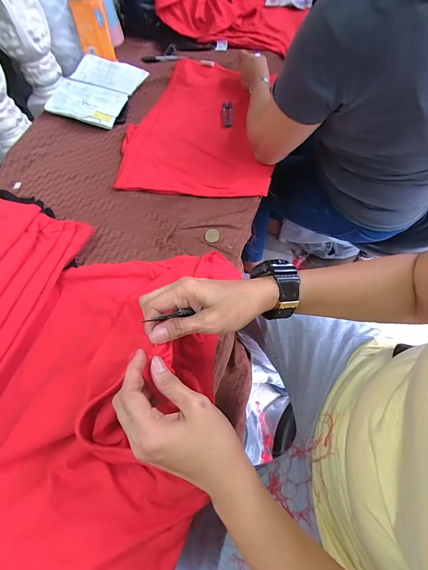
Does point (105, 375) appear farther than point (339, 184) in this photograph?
No

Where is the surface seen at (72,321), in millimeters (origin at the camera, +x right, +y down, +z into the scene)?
(-238, 62, 481)

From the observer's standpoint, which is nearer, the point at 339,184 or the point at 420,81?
the point at 420,81

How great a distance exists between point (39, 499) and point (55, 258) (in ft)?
1.156

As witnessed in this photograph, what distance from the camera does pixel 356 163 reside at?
546 mm

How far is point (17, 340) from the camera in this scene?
460 mm

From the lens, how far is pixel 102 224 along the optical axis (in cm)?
59.0

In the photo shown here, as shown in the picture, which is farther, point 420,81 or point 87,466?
point 420,81

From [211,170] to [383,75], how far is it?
33.5 cm

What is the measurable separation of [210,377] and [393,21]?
0.511 metres

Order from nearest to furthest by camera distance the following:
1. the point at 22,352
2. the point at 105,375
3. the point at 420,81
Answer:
1. the point at 105,375
2. the point at 420,81
3. the point at 22,352

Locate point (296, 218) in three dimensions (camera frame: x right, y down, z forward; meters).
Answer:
(0.230, -0.185, 0.799)

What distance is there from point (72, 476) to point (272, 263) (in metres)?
0.332

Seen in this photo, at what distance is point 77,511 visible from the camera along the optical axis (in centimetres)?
31.2

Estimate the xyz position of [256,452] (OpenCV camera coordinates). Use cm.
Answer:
(12.8, 50.7, 86.4)

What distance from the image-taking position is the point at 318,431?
415mm

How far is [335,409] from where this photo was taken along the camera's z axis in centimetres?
40.7

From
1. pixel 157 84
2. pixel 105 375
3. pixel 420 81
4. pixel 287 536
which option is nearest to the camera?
pixel 287 536

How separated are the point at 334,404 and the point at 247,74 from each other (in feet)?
2.593

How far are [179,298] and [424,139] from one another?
47.3 centimetres

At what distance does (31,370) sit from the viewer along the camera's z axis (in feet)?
1.449

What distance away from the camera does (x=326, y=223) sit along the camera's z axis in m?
0.726

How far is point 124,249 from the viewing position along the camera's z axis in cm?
55.6
